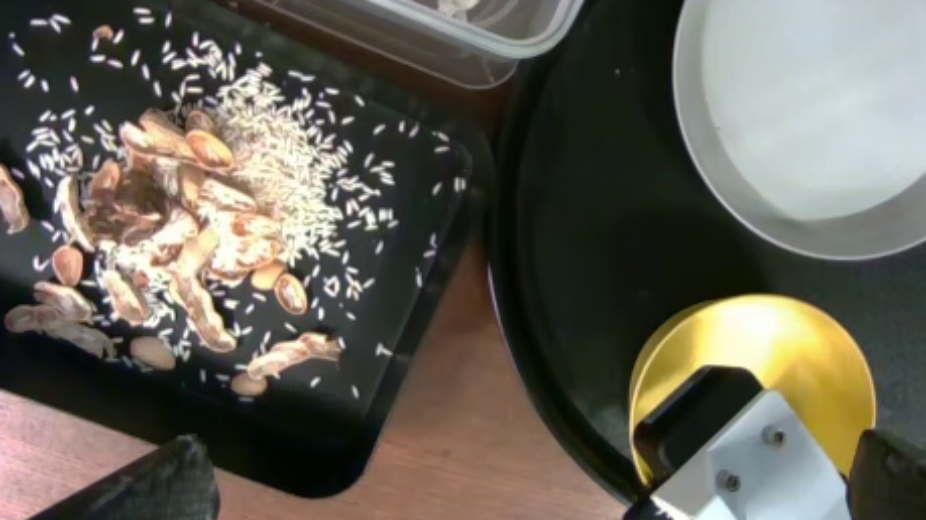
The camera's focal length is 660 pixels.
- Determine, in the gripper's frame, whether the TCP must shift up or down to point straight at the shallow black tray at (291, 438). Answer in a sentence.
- For pointing at the shallow black tray at (291, 438), the required vertical shift in the gripper's frame is down.
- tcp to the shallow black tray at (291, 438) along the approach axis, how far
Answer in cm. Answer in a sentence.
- Along where the gripper points, the separation between its tips and the shallow black tray at (291, 438) is 17.6 centimetres.
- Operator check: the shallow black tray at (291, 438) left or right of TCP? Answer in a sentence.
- To center on the shallow black tray at (291, 438), the arm must translate left.
